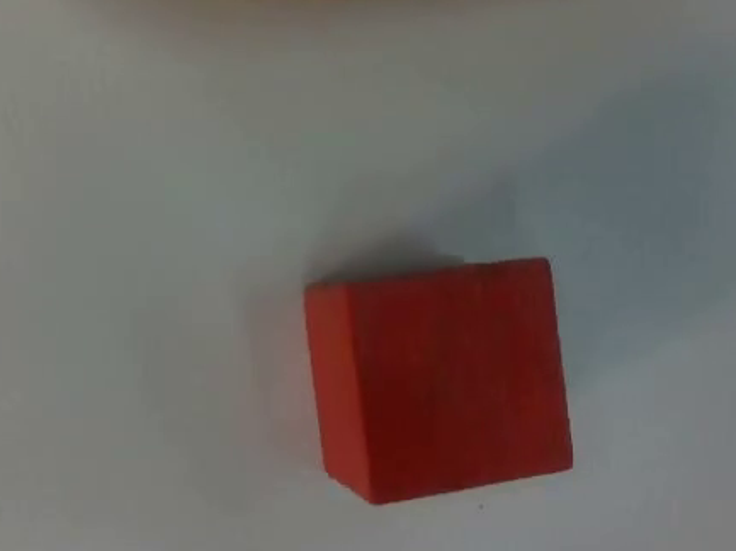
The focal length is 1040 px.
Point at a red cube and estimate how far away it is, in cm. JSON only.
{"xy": [441, 378], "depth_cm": 23.1}
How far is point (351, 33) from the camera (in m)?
0.28
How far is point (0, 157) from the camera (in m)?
0.26
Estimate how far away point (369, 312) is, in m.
0.23
